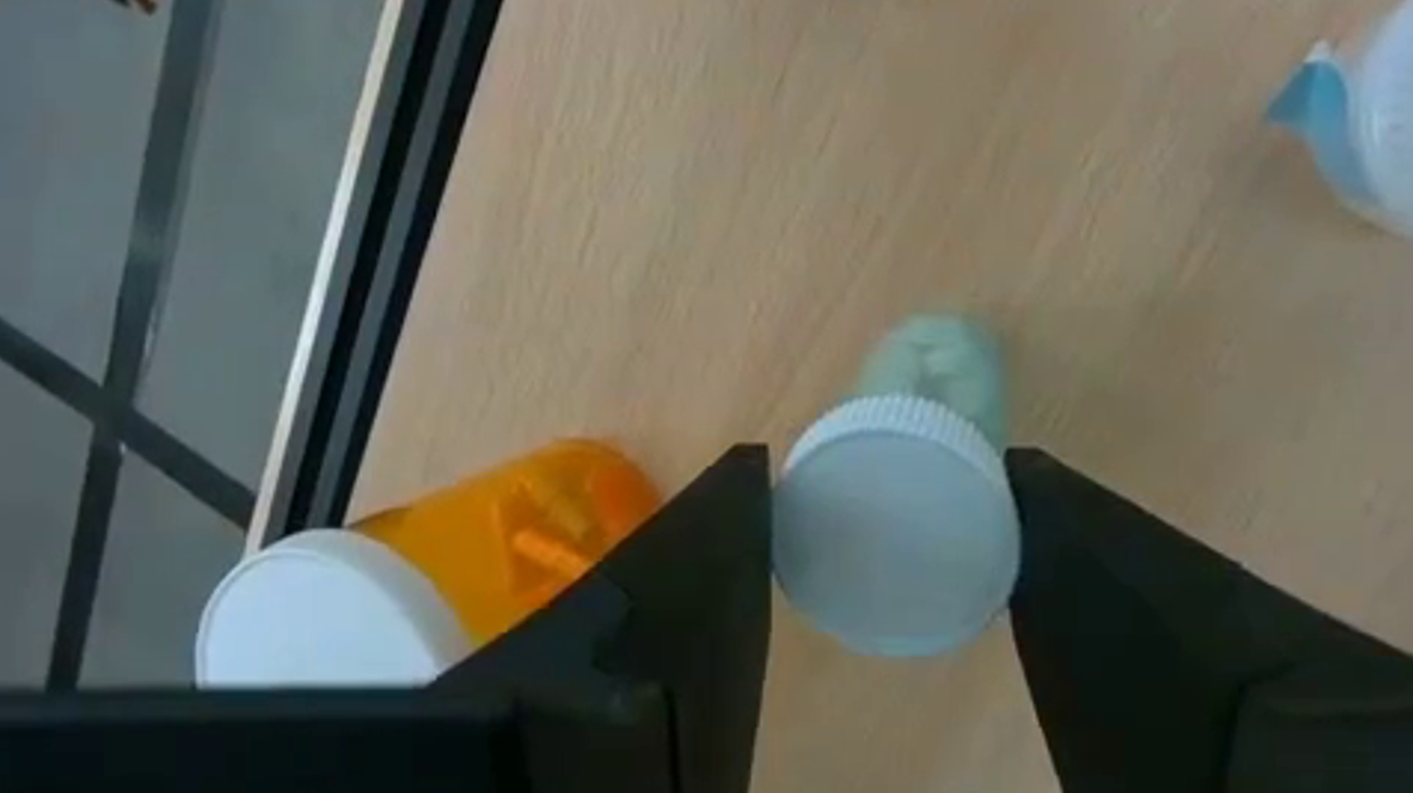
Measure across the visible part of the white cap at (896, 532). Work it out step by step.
Real size ≈ 2.6 cm
Edge pixels: (896, 396), (896, 654)
Size in the image = 654 − 396 = 258 px
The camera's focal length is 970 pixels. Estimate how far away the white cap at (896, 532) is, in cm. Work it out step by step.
Distance = focal length × real size ÷ size in the image = 970 × 2.6 ÷ 258 = 9.8 cm
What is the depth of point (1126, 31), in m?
0.143
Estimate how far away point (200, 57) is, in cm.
135.1
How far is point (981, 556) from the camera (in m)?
0.095
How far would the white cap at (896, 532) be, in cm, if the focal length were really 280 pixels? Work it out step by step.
Distance = focal length × real size ÷ size in the image = 280 × 2.6 ÷ 258 = 2.8 cm
